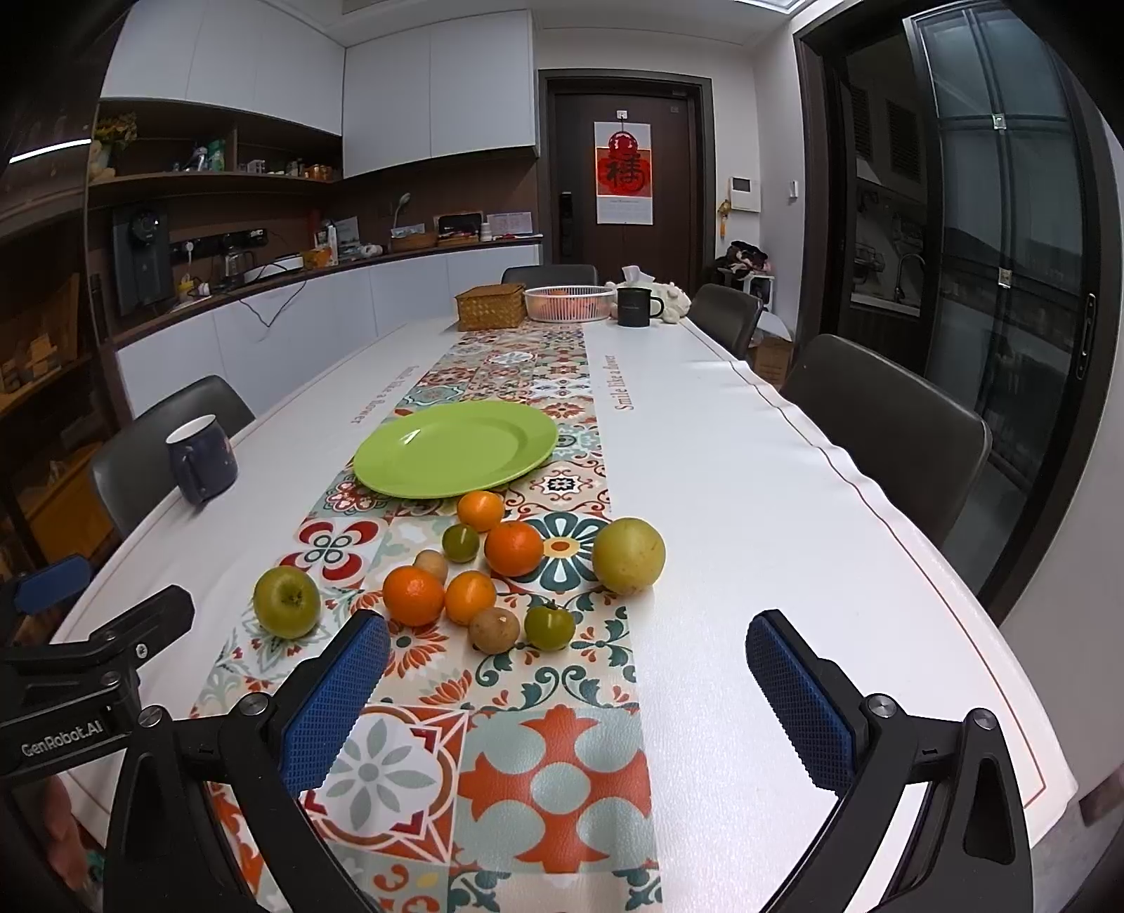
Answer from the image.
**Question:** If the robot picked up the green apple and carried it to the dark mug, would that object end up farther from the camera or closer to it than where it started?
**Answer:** Farther

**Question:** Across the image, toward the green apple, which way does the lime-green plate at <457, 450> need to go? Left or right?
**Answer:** Left

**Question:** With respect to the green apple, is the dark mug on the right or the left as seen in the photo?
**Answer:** Right

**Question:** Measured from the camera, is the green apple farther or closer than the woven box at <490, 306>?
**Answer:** Closer

